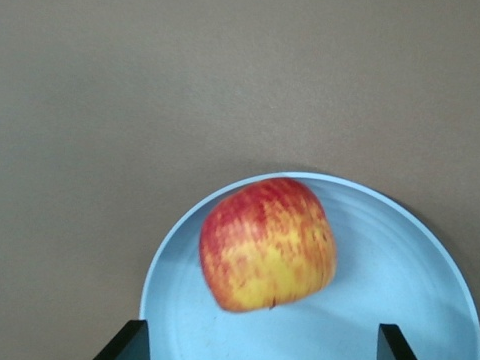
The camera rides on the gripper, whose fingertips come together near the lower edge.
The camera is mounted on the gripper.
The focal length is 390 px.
Aiming the tool tip at the pale blue plate at (365, 356) without moving forward requires 5.7 cm right and 3.8 cm down.
